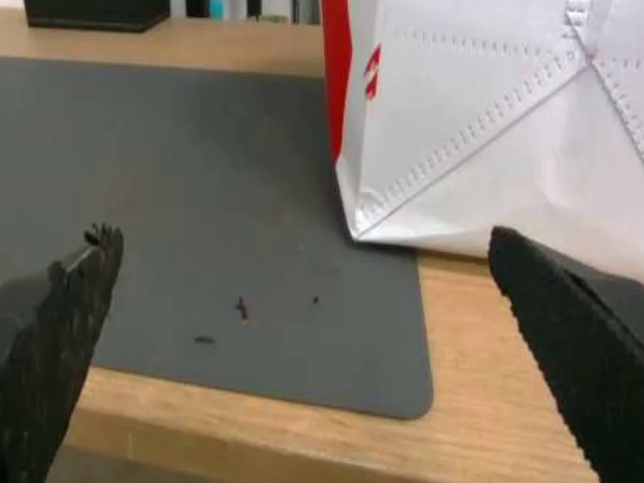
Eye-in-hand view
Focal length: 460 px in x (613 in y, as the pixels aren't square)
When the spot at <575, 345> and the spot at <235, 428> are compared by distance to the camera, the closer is the spot at <575, 345>.
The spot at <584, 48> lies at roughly 23 cm from the camera.
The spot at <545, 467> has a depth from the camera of 19 cm.
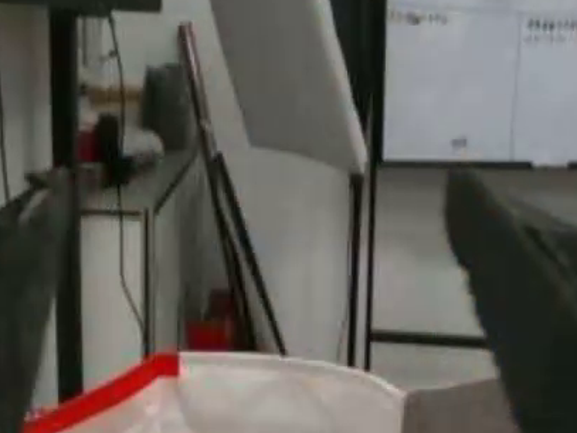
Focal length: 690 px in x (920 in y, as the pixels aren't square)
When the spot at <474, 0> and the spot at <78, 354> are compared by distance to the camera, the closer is the spot at <78, 354>.
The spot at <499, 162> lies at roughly 256 cm from the camera.
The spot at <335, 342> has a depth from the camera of 279 cm.
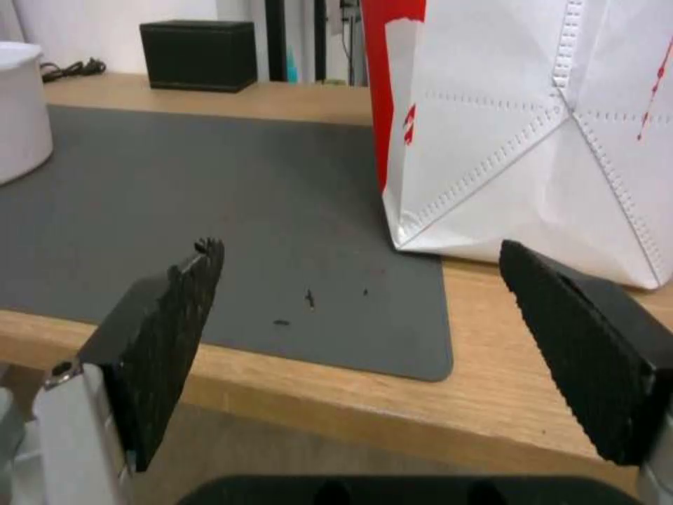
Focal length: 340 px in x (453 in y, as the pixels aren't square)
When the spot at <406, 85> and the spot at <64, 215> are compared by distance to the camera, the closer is the spot at <406, 85>.
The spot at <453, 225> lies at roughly 26 cm from the camera.
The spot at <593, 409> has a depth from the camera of 8 cm.
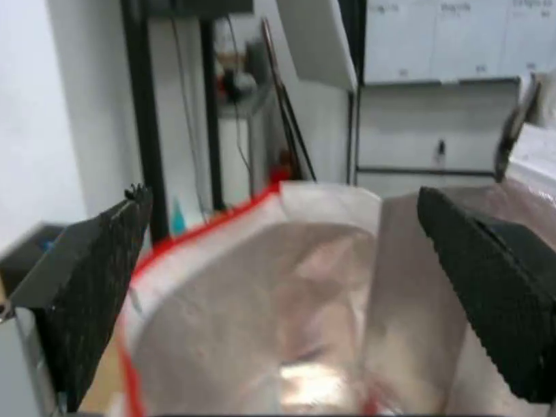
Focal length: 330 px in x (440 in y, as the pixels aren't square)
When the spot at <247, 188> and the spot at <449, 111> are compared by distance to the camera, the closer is the spot at <247, 188>.
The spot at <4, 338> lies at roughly 6 cm from the camera.
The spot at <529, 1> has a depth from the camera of 226 cm.
